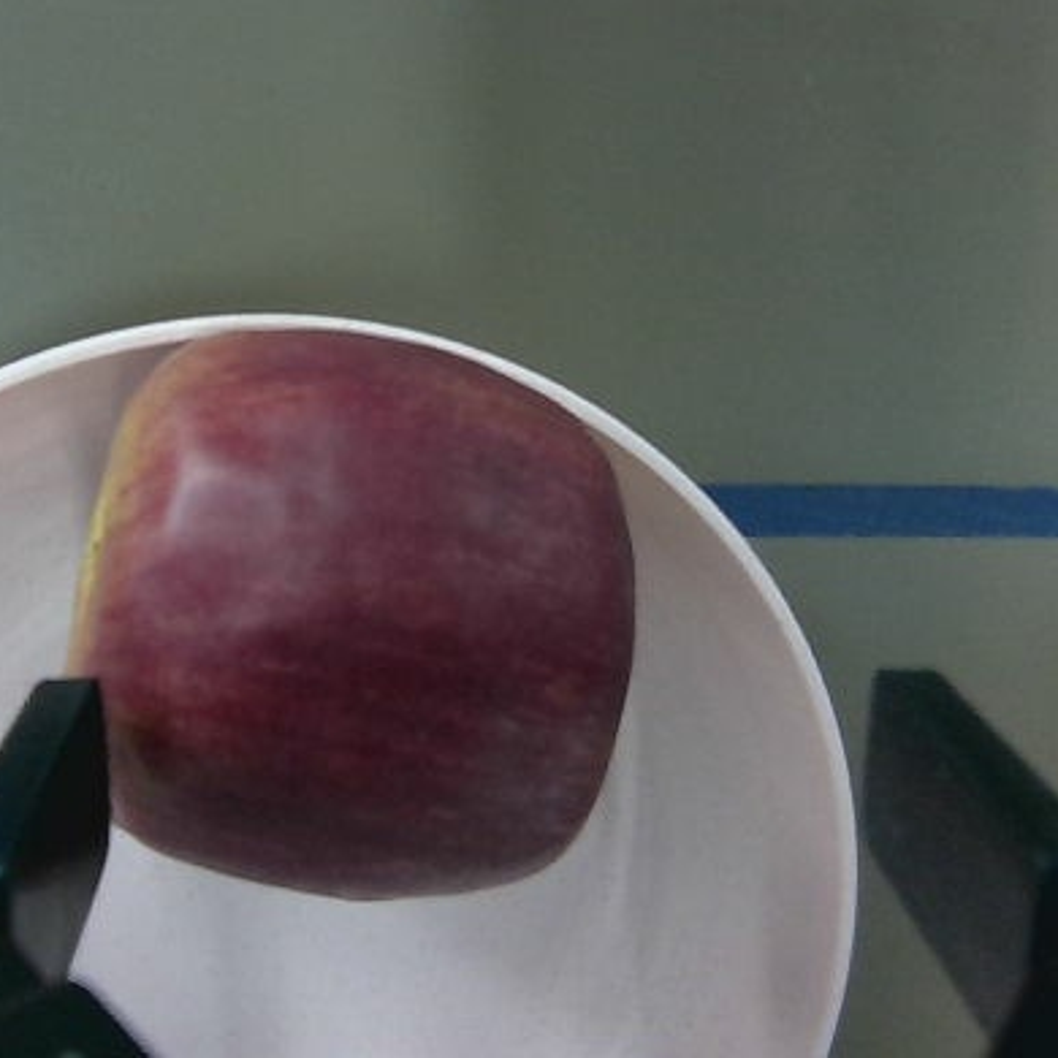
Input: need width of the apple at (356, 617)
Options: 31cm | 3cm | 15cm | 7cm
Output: 7cm
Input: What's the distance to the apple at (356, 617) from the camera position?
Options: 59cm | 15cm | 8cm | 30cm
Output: 15cm
